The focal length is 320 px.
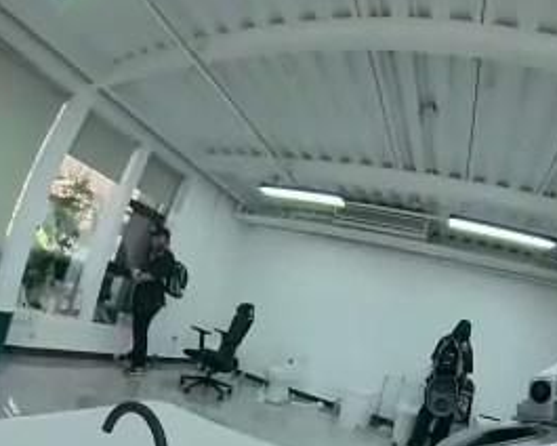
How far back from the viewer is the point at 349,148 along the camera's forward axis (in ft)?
10.940

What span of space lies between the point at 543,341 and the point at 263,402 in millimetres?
3828

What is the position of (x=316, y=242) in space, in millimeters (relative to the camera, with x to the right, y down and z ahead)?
(561, 292, 4873)

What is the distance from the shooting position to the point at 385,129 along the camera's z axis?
9.174 feet

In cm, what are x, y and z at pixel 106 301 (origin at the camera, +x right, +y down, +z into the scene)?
(-216.5, 85.5, 388.8)

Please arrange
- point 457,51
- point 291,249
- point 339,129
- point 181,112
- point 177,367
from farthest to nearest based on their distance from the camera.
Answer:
point 291,249 → point 177,367 → point 181,112 → point 339,129 → point 457,51

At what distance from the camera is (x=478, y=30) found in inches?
57.94

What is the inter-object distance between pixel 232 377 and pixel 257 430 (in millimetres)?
1758

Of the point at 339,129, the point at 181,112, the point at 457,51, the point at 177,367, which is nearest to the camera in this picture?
the point at 457,51

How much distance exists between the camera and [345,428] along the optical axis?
3197 millimetres

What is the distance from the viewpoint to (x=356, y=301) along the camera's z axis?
428.0 cm

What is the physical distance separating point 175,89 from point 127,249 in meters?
1.992

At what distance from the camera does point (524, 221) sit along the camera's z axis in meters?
2.944

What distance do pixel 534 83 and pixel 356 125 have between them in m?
1.578

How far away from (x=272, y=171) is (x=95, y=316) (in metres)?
2.723

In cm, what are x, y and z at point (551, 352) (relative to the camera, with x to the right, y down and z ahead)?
(349.3, 154.2, 283.4)

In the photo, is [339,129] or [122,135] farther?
[122,135]

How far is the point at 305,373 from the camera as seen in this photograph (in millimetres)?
4219

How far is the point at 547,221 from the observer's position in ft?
8.872

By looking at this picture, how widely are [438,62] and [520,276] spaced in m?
3.226

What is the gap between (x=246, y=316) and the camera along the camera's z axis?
11.955ft

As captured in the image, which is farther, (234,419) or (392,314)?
(392,314)
